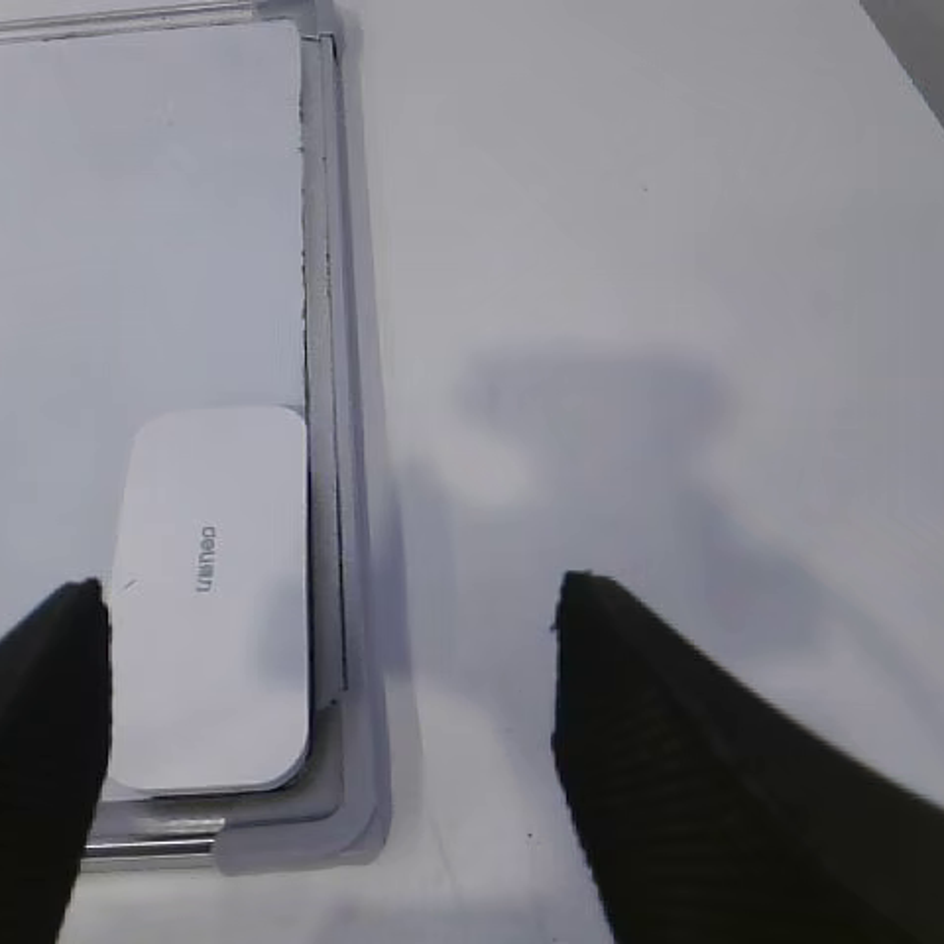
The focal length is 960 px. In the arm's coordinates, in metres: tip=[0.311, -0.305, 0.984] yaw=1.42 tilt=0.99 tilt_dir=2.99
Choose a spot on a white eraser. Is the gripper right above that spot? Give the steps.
White eraser: at (207, 585)
Going straight down, the gripper lands at: (320, 877)
Error right in the picture ≈ -0.034 m
Error up in the picture ≈ 0.078 m
Picture right, in the arm's axes = (cos(yaw), sin(yaw)) = (cos(1.42), sin(1.42)) = (0.150, 0.989)
Picture up, in the arm's axes = (-sin(yaw), cos(yaw)) = (-0.989, 0.150)
Move = error right × picture right + error up × picture up = -0.034 × (0.150, 0.989) + 0.078 × (-0.989, 0.150) = (-0.082, -0.022) m
New position = tip + move = (0.311, -0.305) + (-0.082, -0.022) = (0.229, -0.327) m
Length of the move = √((-0.082)² + (-0.022)²) = 0.085 m
Lined up (within 0.02 m)? 0.085 ≥ 0.02, so no
